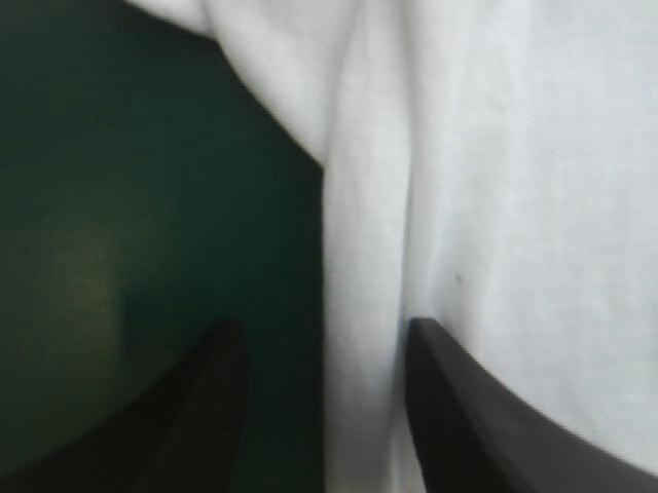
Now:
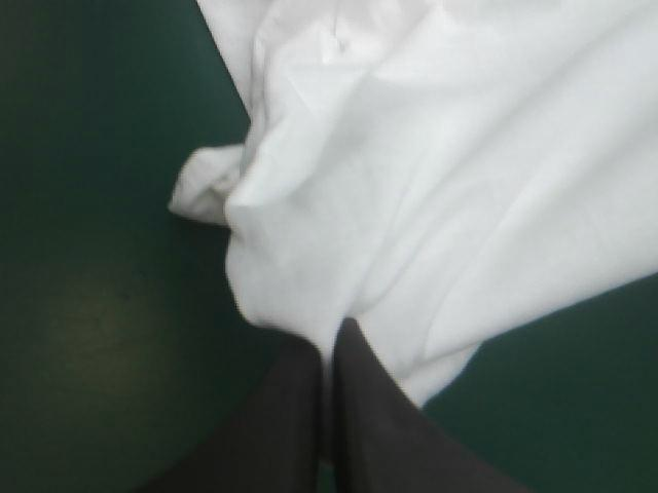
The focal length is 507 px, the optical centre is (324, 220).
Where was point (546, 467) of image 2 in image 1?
out of view
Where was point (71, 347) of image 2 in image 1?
out of view
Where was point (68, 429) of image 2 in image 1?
out of view
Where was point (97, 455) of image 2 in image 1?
out of view
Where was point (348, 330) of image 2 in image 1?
on the gripper
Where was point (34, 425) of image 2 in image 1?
out of view
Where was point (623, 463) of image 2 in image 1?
out of view
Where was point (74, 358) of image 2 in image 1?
out of view
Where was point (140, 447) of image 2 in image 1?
out of view
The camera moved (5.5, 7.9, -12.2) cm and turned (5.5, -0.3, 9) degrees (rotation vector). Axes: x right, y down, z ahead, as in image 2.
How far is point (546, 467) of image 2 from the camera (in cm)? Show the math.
Match in image 1: out of view, so can't triangulate
Estimated depth ≈ 25.6 cm
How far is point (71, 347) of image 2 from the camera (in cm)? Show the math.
Match in image 1: out of view, so can't triangulate
Estimated depth ≈ 23.9 cm
